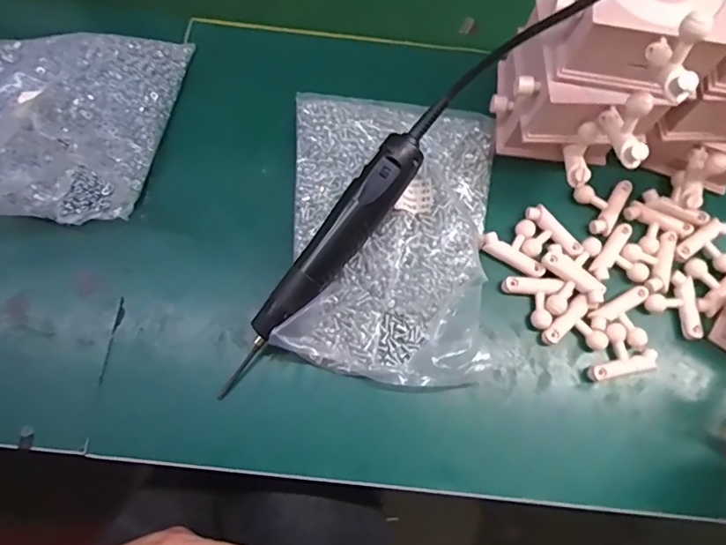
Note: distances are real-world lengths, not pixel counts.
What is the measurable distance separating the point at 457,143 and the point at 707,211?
0.249 meters

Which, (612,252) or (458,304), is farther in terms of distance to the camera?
(612,252)

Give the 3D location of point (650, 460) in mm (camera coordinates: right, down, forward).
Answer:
(252, 165, 452)

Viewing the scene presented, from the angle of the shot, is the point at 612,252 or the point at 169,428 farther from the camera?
the point at 612,252

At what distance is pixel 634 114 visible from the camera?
0.370m

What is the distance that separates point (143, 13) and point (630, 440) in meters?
0.734

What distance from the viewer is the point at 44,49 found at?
480mm

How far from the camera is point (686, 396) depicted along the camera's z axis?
0.458 meters

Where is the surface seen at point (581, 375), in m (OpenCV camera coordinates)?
(0.193, 0.091, 0.456)

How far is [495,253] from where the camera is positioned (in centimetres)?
47.7

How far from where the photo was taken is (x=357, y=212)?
40.9 cm

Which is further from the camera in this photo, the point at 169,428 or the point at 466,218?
the point at 466,218

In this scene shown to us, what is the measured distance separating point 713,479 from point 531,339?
19.4cm

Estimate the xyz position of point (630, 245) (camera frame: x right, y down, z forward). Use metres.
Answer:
(0.248, -0.025, 0.479)

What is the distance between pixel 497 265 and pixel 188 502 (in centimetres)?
38.6

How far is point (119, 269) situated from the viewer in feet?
1.530

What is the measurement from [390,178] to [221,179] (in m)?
0.181

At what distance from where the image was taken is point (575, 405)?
0.450 m

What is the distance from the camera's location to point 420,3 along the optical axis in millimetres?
735

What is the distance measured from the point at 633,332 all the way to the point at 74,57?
1.821 ft

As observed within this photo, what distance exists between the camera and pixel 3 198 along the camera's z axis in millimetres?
434
